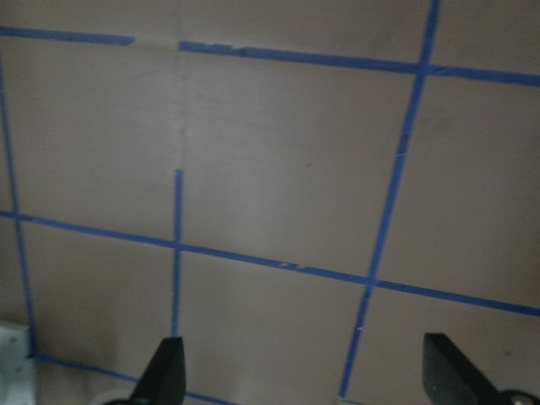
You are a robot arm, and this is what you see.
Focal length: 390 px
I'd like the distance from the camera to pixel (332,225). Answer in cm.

45.2cm.

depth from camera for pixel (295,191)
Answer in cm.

44.7cm.

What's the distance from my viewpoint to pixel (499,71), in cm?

36.3cm.

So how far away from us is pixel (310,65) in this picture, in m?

0.397m.

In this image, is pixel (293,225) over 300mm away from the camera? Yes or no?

Yes.

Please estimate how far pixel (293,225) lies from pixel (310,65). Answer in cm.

17.9cm.

